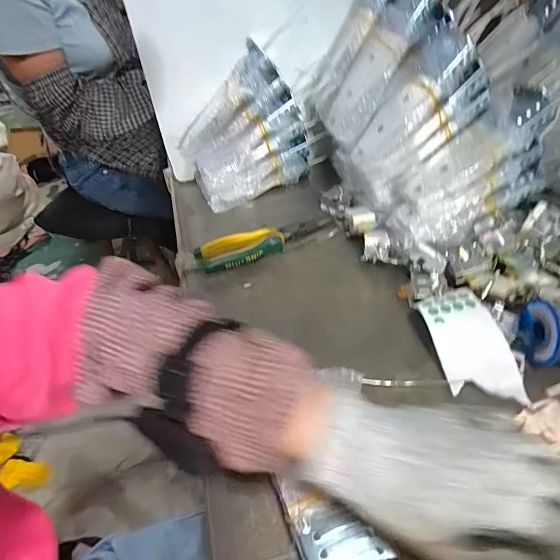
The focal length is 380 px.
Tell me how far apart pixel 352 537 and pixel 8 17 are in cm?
107.4

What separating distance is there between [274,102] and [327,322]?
30.8 cm

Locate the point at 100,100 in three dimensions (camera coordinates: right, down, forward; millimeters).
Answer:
(-376, -375, 793)

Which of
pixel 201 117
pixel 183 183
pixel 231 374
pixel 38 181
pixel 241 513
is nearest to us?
pixel 231 374

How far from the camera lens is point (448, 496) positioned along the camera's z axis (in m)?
0.205

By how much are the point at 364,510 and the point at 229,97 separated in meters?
0.477

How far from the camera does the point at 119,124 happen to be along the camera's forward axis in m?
0.825

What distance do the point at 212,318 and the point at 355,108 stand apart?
338mm

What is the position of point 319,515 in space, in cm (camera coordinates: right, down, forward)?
(2.8, 17.0, 27.3)

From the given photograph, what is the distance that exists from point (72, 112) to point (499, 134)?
2.567 feet

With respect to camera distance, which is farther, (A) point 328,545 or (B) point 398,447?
(A) point 328,545

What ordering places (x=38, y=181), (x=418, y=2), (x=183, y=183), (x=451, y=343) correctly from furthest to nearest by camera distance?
1. (x=38, y=181)
2. (x=183, y=183)
3. (x=418, y=2)
4. (x=451, y=343)

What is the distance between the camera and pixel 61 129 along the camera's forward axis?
2.800 feet

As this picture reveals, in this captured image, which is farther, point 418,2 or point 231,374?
point 418,2

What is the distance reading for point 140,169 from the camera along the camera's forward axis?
37.99 inches

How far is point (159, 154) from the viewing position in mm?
954

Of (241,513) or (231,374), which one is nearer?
(231,374)

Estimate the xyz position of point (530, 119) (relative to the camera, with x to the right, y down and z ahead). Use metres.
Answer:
(0.259, -0.165, 0.391)

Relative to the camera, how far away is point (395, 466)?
216mm

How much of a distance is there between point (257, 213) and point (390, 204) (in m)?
0.220

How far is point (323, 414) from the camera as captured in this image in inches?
9.15

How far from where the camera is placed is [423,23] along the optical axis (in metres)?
0.419

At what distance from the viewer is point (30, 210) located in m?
1.812
